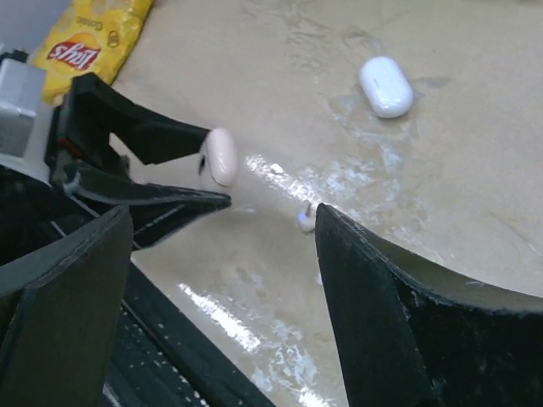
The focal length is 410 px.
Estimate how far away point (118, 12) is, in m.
0.57
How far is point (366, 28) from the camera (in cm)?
44.8
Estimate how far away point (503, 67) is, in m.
0.38
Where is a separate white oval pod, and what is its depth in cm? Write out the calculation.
Position in the image: (389, 91)
Opposite edges: (372, 58), (400, 115)
Apparent size = √((400 − 372)² + (115 − 58)²) = 64 px
Physical size ≈ 6.4 cm
Distance from the camera = focal length × physical size ÷ apparent size = 410 × 6.4 ÷ 64 = 41.0 cm
